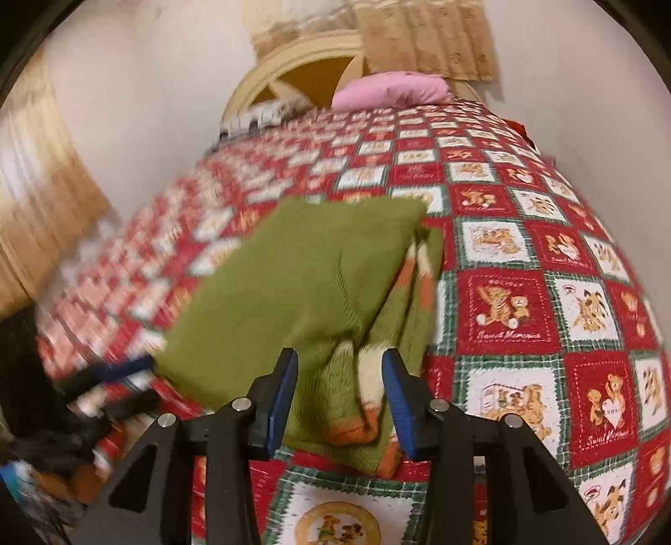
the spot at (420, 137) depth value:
54.2 cm
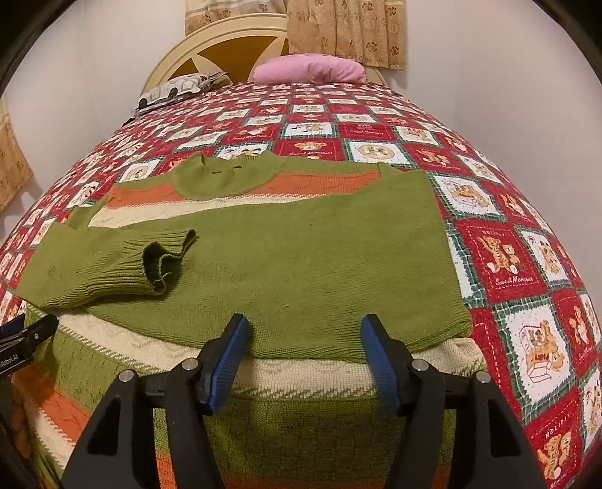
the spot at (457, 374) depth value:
8.7 cm
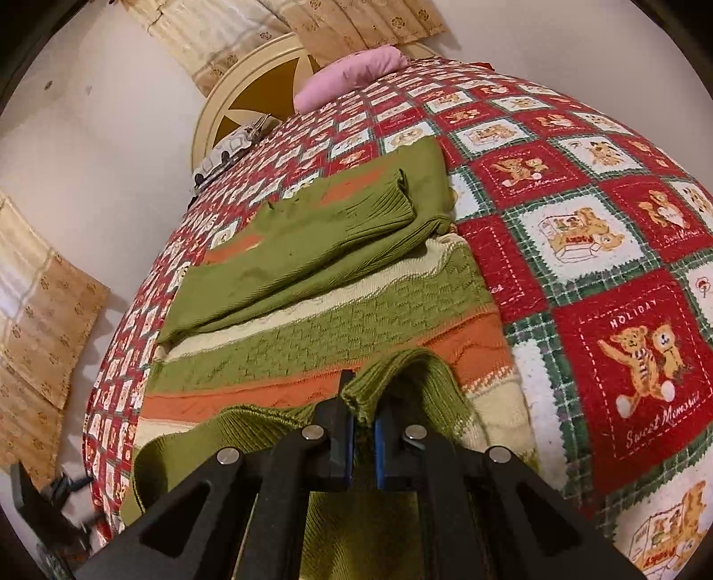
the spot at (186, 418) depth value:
21.0 cm
